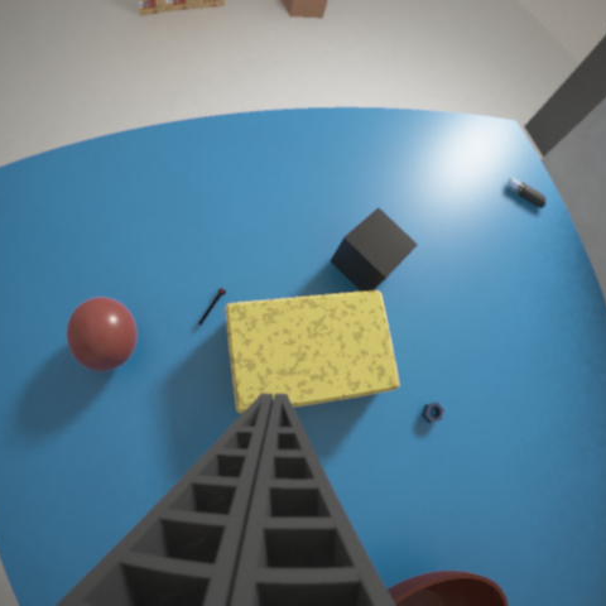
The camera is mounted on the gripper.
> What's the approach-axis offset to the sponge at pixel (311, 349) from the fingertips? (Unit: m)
0.079 m
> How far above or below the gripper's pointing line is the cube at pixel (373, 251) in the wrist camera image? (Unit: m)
Up 0.047 m
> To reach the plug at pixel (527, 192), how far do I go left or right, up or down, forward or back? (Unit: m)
Right 0.236 m, up 0.110 m, forward 0.210 m
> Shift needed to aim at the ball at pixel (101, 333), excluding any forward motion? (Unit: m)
Left 0.095 m, up 0.010 m
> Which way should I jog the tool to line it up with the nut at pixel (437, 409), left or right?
Right
